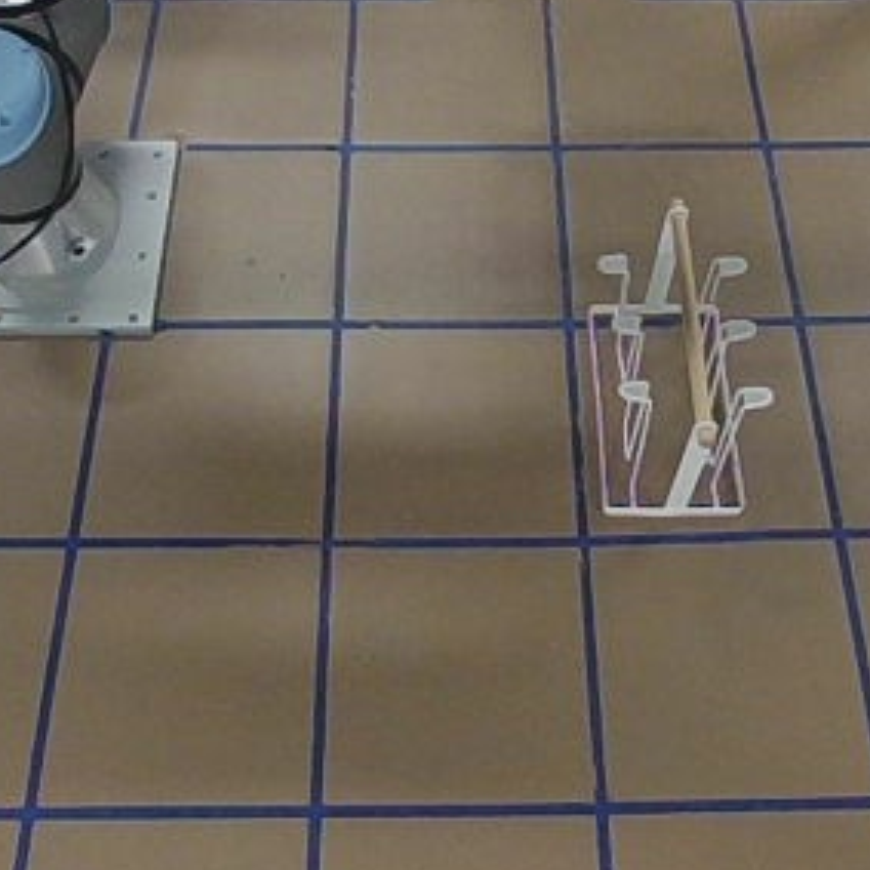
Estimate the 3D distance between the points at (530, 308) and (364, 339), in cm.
17.6
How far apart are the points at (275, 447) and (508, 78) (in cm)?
54.6
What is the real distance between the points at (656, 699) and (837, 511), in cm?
25.6
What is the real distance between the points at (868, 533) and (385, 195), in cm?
61.4
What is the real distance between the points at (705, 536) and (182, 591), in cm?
48.6
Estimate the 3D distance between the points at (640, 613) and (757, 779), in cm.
16.8
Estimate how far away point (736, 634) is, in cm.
101.5
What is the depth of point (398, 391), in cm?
113.9
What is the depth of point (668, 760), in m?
0.96
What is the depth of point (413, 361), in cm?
115.5
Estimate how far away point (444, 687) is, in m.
1.00
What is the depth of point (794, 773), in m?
0.95
